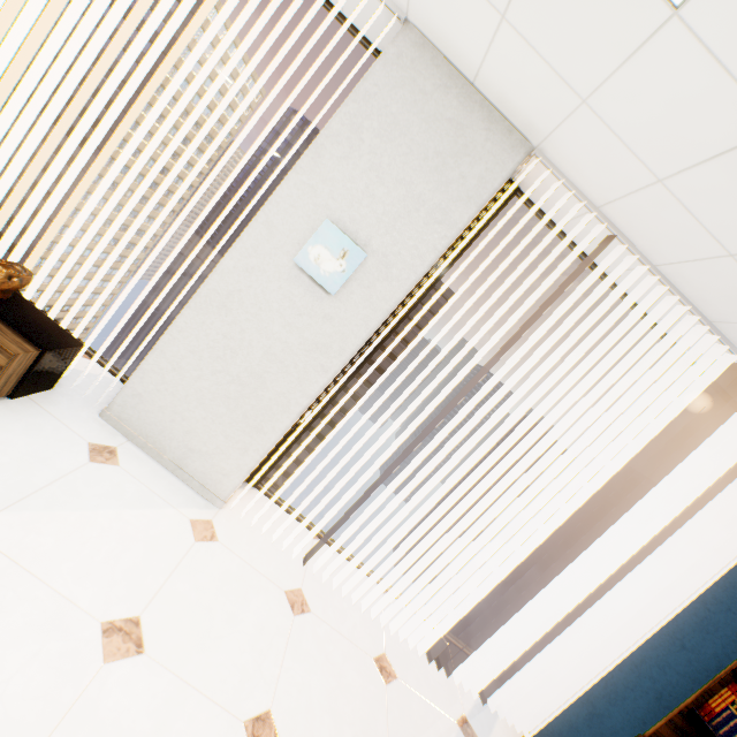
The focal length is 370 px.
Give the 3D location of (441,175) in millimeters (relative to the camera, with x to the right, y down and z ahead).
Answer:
(427, -1128, 2154)

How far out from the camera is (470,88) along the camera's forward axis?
208 cm

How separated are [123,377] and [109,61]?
78.1m

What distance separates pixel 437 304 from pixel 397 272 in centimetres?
5770

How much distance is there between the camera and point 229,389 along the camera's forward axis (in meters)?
2.38

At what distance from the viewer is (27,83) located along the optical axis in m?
55.3

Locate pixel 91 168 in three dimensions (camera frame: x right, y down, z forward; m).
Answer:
(-43.14, -31.12, 57.41)

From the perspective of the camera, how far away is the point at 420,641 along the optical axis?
2912 mm

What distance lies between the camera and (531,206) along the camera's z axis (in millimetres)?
2646

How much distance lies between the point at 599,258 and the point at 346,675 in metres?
3.14

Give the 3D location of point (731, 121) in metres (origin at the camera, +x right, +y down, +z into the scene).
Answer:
(1.25, -0.85, 1.27)

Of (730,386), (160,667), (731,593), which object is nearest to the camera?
(160,667)

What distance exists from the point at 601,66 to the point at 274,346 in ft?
6.69

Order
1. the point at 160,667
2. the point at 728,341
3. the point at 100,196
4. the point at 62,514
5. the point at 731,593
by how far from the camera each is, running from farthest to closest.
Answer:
the point at 100,196
the point at 731,593
the point at 728,341
the point at 62,514
the point at 160,667

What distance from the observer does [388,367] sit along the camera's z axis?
59938 mm

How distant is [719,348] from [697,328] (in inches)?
7.6

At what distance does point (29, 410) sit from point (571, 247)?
11.9 feet

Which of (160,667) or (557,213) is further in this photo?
(557,213)

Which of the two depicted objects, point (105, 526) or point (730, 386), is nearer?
point (105, 526)

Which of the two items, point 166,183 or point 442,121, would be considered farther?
point 166,183

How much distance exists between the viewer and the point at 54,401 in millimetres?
2258

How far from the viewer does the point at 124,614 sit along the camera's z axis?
1.62 meters

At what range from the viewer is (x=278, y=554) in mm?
2566
